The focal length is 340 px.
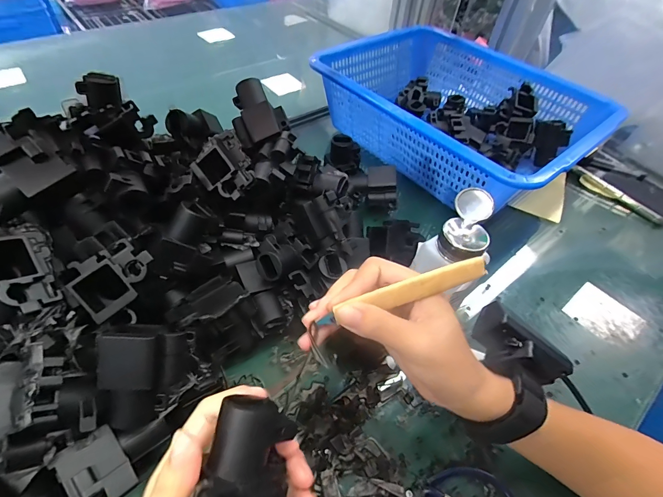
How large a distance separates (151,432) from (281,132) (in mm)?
310

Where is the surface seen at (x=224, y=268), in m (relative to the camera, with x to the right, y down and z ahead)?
(-0.113, 0.021, 0.357)

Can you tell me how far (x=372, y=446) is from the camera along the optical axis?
29.7 centimetres

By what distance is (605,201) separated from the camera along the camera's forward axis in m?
0.559

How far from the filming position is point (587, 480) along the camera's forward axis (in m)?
0.254

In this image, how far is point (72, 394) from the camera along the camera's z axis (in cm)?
23.9

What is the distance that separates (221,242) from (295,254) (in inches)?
3.43

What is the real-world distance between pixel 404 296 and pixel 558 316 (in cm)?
28.7

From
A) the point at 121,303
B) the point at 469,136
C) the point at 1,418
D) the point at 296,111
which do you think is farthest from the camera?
the point at 296,111

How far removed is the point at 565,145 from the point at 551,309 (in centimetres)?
28.9

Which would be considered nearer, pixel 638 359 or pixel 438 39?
pixel 638 359

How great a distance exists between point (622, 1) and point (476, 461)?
2.375 ft

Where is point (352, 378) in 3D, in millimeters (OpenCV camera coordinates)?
(20, 127, 335)

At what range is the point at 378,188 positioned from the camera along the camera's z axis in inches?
18.41

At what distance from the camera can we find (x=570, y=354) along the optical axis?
367 mm

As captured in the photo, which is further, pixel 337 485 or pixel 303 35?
pixel 303 35

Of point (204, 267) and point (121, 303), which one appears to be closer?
point (121, 303)

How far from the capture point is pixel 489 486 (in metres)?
0.284

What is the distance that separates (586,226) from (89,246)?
760 millimetres

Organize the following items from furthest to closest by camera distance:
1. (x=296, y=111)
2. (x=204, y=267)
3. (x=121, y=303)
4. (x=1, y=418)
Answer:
(x=296, y=111)
(x=204, y=267)
(x=121, y=303)
(x=1, y=418)

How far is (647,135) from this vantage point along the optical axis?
0.557m

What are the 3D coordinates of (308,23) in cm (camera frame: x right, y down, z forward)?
(-6.9, -67.5, 102.5)

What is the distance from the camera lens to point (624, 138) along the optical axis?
0.638 meters
